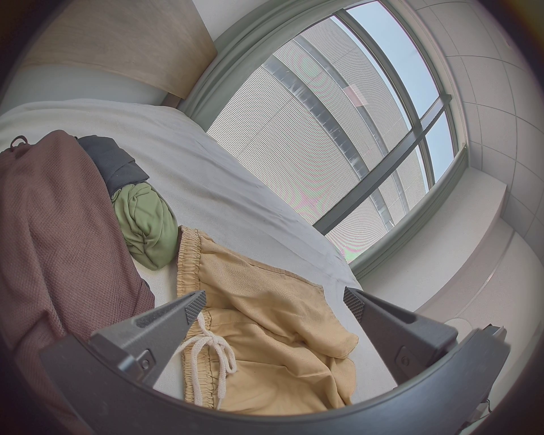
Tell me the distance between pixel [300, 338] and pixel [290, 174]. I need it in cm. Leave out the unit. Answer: 118.6
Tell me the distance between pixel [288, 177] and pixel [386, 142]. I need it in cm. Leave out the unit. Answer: 110.0
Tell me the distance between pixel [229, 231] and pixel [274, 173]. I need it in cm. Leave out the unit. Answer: 96.4
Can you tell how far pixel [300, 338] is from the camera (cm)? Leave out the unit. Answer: 21.0
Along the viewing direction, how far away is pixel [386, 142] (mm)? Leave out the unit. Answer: 1152
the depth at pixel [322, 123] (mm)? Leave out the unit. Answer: 1041
